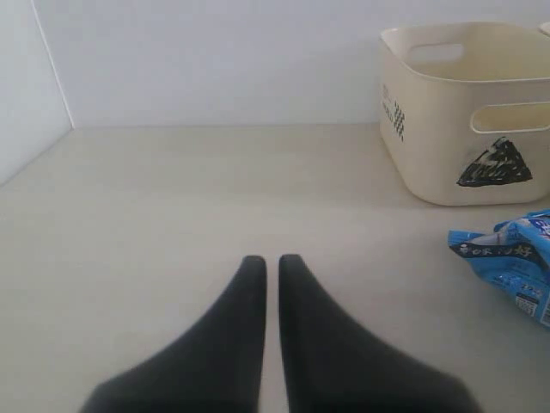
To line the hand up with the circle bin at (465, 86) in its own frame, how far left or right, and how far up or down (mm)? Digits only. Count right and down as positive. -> [164, -24]
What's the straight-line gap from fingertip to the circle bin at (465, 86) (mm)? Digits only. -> 320
